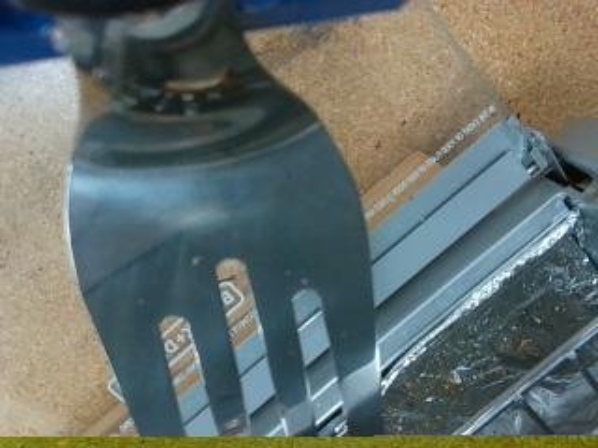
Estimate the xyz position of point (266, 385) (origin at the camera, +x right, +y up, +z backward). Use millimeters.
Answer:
(-15, -61, -212)

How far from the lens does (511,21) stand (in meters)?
0.254

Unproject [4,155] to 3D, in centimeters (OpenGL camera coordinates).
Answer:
(-12.2, 2.7, -23.3)

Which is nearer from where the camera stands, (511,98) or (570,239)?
(570,239)

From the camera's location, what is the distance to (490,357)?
0.232 meters

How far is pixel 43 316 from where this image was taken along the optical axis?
0.261 meters

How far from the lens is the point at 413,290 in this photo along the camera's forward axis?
0.204 meters

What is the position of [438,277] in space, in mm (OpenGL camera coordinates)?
(46, -20, -202)

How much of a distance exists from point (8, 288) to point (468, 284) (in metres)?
0.195

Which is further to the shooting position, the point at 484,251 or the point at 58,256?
the point at 58,256

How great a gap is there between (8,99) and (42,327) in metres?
0.104

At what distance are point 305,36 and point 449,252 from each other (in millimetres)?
108

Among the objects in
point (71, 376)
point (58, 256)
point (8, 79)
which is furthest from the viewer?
point (71, 376)

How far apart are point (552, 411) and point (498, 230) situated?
0.342 feet

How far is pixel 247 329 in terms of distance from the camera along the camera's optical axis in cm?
21.1

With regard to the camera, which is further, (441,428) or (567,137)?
(441,428)

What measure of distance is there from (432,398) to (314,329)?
0.063 metres

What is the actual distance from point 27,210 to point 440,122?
0.185 meters

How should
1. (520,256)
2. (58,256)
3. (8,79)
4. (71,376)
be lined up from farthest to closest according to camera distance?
(71,376) → (58,256) → (8,79) → (520,256)

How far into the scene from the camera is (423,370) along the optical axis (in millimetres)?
226

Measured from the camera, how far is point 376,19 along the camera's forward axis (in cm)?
24.2

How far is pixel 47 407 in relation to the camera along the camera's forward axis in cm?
27.9

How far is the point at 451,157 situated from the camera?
20.1cm
